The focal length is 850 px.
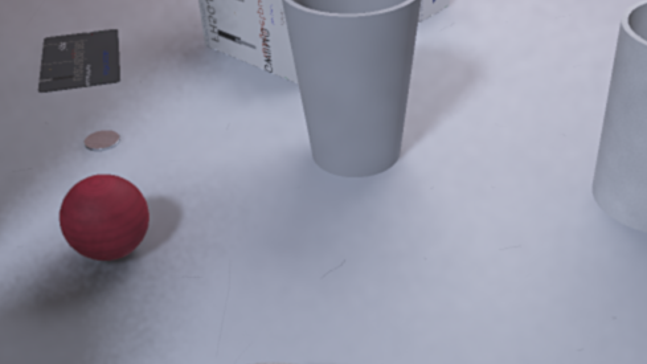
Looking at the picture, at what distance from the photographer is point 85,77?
59.0 centimetres

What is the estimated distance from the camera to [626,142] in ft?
1.353

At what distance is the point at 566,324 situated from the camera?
1.240 feet

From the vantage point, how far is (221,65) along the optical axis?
59.8 centimetres

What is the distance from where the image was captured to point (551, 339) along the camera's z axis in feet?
1.217

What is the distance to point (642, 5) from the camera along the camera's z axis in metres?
0.418

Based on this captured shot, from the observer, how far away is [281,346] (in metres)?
0.376
